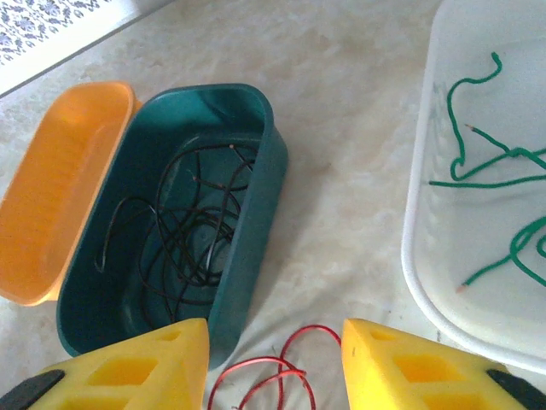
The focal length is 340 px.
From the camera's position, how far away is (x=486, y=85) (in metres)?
0.25

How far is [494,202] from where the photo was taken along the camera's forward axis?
0.739ft

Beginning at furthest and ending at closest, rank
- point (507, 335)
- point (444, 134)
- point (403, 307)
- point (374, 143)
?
1. point (374, 143)
2. point (444, 134)
3. point (403, 307)
4. point (507, 335)

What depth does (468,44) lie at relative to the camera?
26.3 cm

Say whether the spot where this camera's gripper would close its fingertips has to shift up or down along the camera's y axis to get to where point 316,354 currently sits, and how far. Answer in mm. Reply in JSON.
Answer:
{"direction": "down", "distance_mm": 72}

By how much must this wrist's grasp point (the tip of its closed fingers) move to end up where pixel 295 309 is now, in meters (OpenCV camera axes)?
(0.017, 0.044, 0.169)

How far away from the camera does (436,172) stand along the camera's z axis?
24.4 cm

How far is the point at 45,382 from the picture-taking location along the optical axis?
60 millimetres

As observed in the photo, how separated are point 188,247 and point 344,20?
277 millimetres

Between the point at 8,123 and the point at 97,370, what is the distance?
719 millimetres

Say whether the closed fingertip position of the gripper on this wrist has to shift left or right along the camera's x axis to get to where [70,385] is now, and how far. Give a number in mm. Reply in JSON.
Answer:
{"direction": "left", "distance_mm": 37}

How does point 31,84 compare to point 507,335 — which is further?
point 31,84

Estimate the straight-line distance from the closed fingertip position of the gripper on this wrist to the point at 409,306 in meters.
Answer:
0.17

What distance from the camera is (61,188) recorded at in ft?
1.40

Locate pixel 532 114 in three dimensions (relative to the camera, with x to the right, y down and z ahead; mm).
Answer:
(182, -66, 233)

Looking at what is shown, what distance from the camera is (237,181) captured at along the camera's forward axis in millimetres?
324

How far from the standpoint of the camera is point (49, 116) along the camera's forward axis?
0.41 metres

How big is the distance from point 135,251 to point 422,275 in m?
0.27

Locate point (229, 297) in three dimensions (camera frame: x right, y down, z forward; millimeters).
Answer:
(-30, 61, 232)

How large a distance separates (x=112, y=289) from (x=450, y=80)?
346mm

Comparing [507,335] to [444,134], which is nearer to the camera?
[507,335]

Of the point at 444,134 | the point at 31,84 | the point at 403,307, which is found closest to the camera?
the point at 403,307

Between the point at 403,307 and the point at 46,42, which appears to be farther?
the point at 46,42

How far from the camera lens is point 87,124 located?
436 millimetres

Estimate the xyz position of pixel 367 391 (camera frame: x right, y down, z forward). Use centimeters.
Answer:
(2.0, 4.0, 7.2)

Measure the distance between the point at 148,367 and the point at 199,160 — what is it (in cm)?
29.7

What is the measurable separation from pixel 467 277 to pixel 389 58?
0.20 meters
